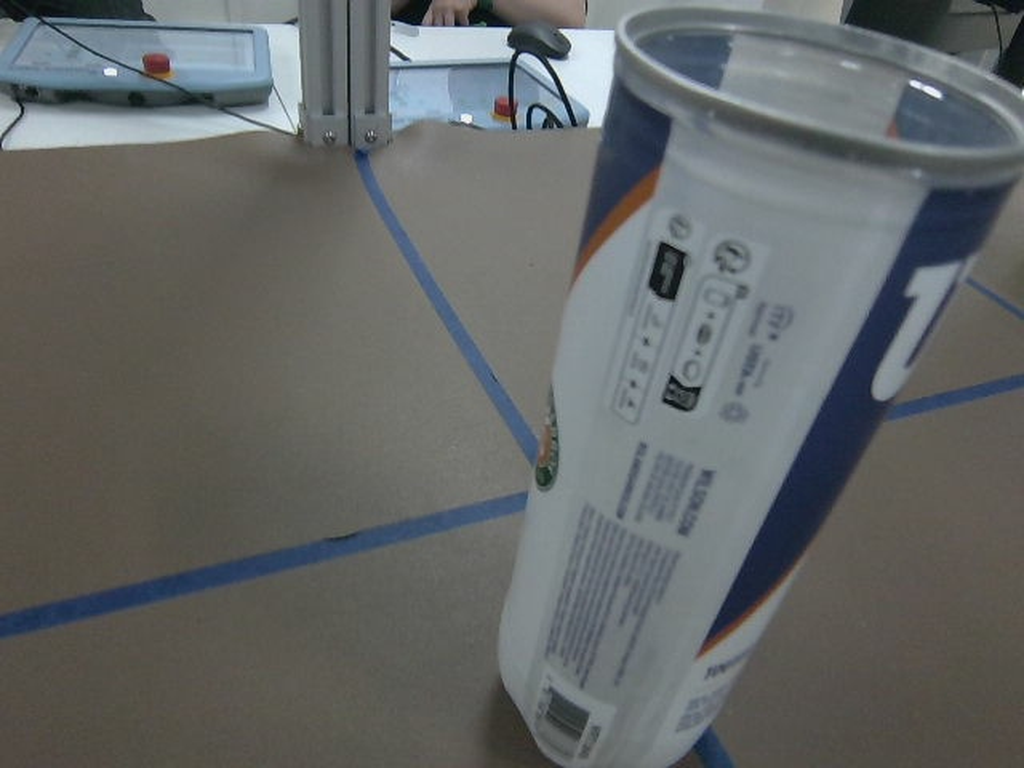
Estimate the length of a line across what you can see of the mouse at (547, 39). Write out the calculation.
Physical size ≈ 9.9 cm
Edge pixels: (510, 31), (569, 45)
Size in the image = √((569 - 510)² + (45 - 31)²) = 61 px
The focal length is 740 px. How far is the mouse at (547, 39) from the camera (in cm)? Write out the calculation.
Depth = focal length × physical size / size in the image = 740 × 9.9 / 61 = 120.1 cm
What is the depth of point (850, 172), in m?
0.107
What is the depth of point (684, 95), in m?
0.113
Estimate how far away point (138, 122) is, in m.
0.813
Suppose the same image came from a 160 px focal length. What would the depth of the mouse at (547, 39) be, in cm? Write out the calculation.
Depth = focal length × physical size / size in the image = 160 × 9.9 / 61 = 26.0 cm
